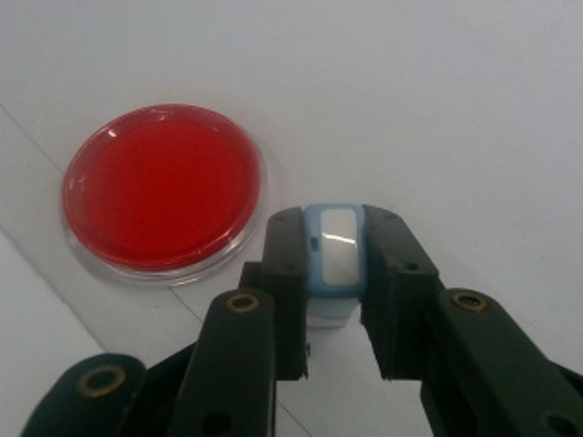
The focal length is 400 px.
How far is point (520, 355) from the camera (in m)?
0.057
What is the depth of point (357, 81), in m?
0.203
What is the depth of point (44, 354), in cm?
13.5
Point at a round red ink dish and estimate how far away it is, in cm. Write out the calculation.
Location: (161, 192)
Endpoints: (65, 182), (258, 204)
Size in the image = sqrt((258 - 65)^2 + (204 - 182)^2) = 194 px
Physical size ≈ 7.5 cm
Distance from the camera = focal length * physical size / size in the image = 400 * 7.5 / 194 = 15.5 cm
